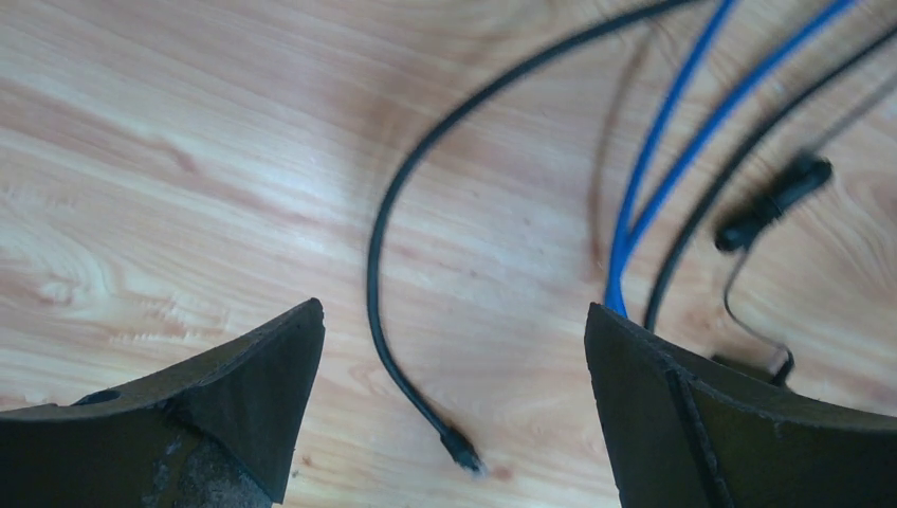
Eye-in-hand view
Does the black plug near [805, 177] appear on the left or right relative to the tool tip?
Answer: Right, as far as I can tell.
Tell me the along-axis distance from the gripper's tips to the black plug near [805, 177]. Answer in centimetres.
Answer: 9.4 cm ahead.
